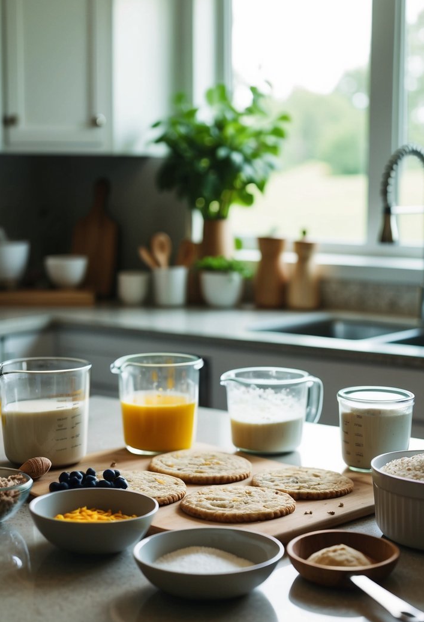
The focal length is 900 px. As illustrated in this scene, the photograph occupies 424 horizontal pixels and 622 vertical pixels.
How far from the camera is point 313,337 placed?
2.94m

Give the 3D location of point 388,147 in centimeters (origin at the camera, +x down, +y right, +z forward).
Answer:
(-60, 65, 331)

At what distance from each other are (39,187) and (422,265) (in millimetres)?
1841

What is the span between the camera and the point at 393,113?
3.29 metres

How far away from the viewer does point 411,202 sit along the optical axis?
336 cm

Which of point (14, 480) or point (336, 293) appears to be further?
point (336, 293)

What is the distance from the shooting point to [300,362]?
2647mm

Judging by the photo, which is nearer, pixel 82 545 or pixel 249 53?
pixel 82 545

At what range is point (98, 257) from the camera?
3.83 meters

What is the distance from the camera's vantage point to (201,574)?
965 millimetres

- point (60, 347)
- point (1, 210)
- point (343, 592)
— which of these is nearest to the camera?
point (343, 592)

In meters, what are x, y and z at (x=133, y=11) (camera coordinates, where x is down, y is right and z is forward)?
(-1.13, -0.30, 3.43)

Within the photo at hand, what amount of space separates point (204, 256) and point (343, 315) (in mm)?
644

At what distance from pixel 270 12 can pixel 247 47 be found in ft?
0.56

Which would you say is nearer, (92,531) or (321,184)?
(92,531)

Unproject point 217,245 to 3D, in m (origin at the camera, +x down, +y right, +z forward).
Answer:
(-0.25, 0.02, 3.53)

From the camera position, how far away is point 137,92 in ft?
11.4

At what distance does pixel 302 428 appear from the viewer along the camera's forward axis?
1577 mm

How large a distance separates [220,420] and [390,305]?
1.57m

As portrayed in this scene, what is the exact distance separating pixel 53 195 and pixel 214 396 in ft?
5.69

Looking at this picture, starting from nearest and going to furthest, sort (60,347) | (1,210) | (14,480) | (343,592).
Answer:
(343,592) → (14,480) → (60,347) → (1,210)

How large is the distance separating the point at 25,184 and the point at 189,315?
1.27 metres

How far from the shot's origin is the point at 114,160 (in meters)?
3.91
